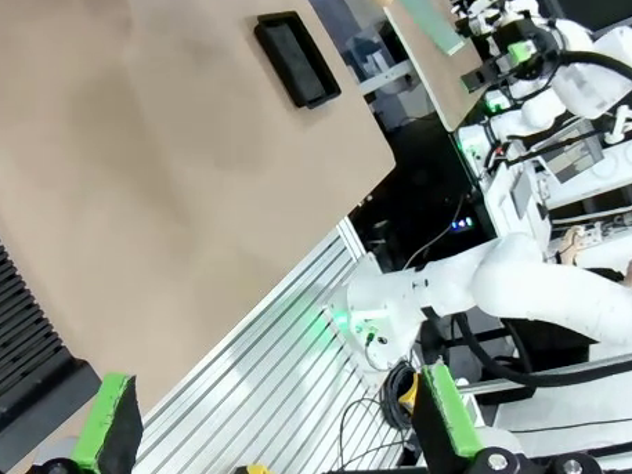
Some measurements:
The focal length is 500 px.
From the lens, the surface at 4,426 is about 13 inches away.
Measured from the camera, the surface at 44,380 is 15 inches away.
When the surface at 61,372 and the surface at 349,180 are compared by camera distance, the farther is the surface at 349,180.
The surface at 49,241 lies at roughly 18 inches from the camera.
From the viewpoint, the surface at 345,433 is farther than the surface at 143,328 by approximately 17 inches.
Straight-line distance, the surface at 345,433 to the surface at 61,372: 27 inches.
